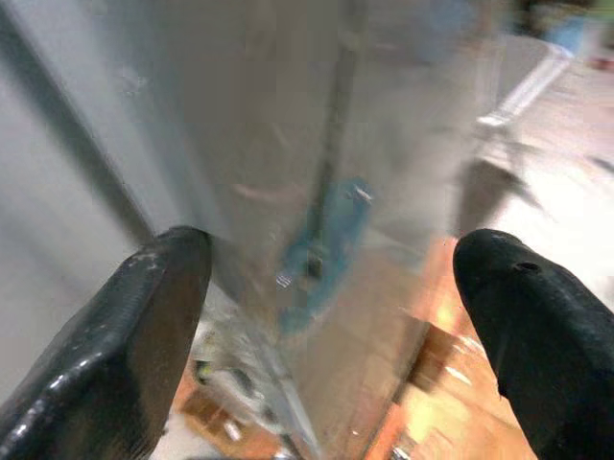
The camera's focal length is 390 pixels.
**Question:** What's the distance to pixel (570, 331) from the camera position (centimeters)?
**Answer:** 6.1

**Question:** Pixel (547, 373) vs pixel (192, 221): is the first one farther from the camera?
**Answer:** no

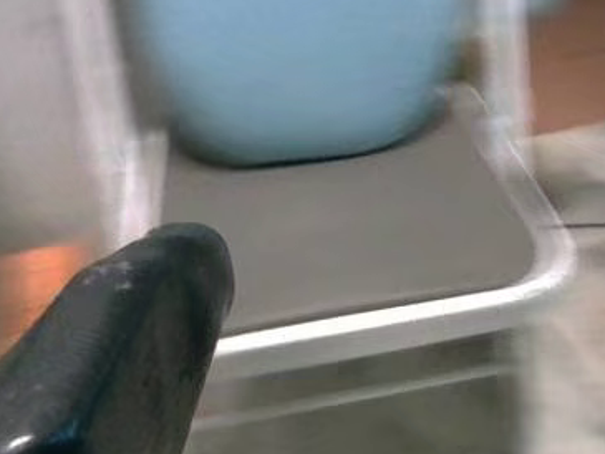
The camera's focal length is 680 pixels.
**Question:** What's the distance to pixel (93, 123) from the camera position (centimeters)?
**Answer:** 75.5

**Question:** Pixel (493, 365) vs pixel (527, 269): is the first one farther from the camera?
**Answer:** yes

